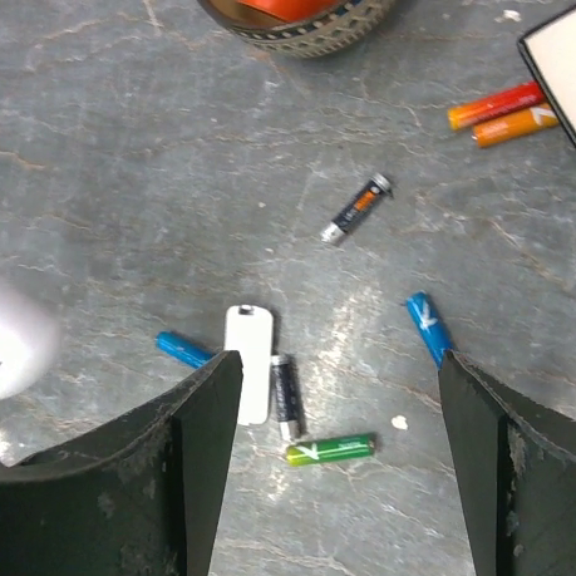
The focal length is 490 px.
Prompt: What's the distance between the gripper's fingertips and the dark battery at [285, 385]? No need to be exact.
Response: 0.10 meters

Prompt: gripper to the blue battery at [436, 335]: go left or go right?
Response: Right

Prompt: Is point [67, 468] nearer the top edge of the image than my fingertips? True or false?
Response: False

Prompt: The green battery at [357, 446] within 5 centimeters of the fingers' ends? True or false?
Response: False

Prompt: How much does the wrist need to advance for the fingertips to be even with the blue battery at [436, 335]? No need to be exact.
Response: 0.05 meters

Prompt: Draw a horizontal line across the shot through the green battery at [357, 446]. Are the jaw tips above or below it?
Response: Above

